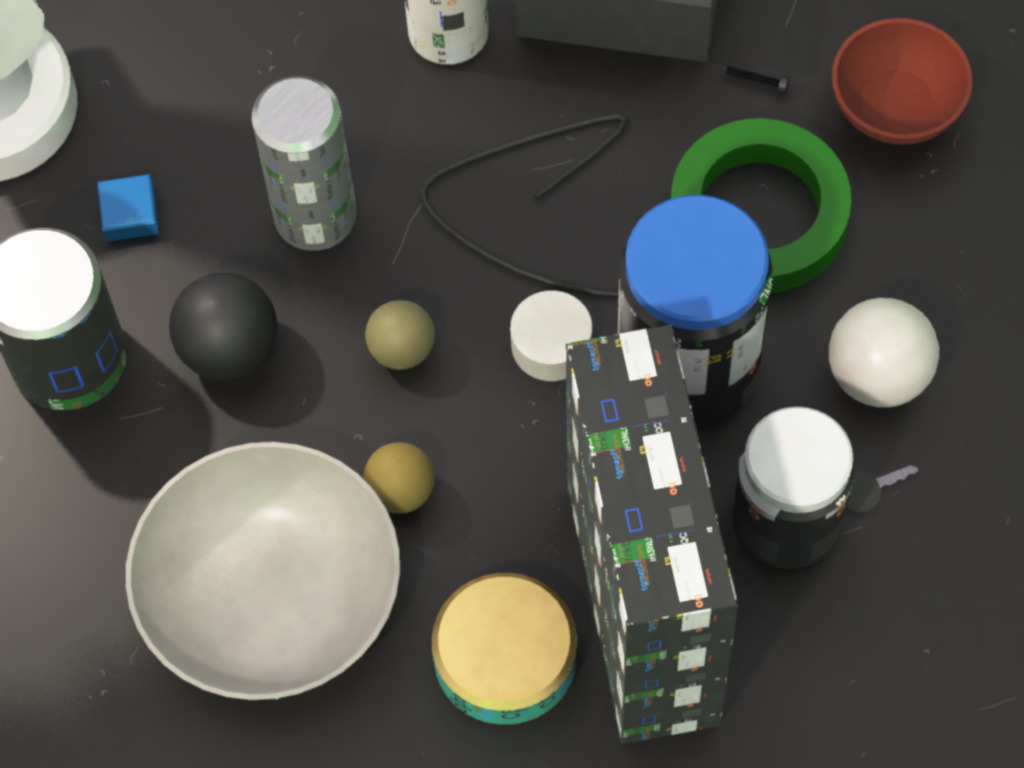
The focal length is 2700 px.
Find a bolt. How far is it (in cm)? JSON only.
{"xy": [760, 78], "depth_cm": 176.3}
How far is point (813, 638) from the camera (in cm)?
161.0
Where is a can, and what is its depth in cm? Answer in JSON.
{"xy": [504, 648], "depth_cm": 157.5}
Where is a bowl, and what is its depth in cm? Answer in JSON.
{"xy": [901, 80], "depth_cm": 176.4}
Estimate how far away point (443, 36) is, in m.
1.75
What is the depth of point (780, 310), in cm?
170.1
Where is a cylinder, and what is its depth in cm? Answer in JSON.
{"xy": [547, 333], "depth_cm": 167.0}
